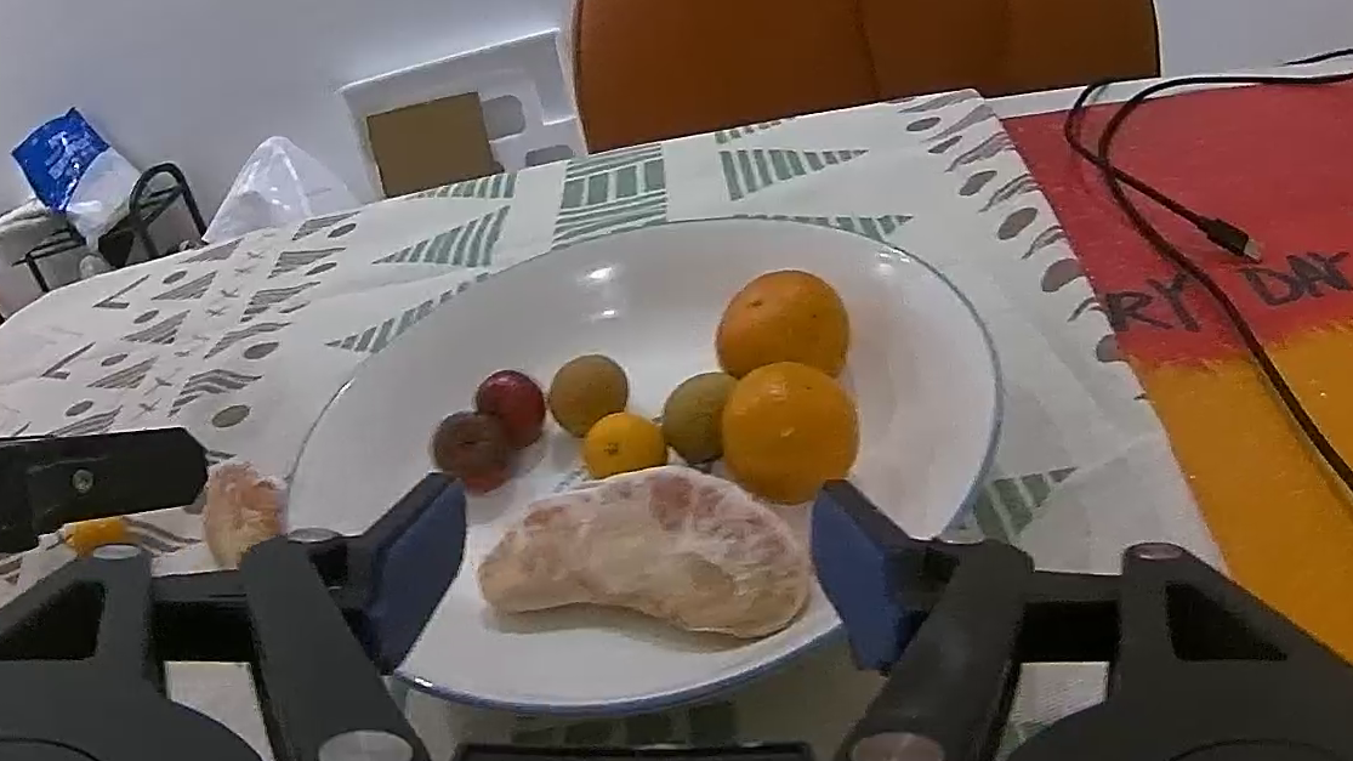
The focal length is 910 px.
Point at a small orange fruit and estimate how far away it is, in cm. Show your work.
Location: (786, 420)
Edges: (790, 362), (790, 503)
Apparent span = 503 − 362 = 141 px
True span ≈ 3.8 cm
Depth = focal length × true span ÷ apparent span = 910 × 3.8 ÷ 141 = 24.5 cm
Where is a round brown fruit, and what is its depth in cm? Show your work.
Location: (470, 442)
Edges: (439, 423), (507, 473)
Apparent span = √((507 − 439)² + (473 − 423)²) = 84 px
True span ≈ 2.7 cm
Depth = focal length × true span ÷ apparent span = 910 × 2.7 ÷ 84 = 29.2 cm
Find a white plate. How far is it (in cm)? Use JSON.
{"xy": [644, 294], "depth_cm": 33.0}
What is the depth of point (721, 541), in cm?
22.0
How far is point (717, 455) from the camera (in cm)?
26.0
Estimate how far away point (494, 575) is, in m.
0.233
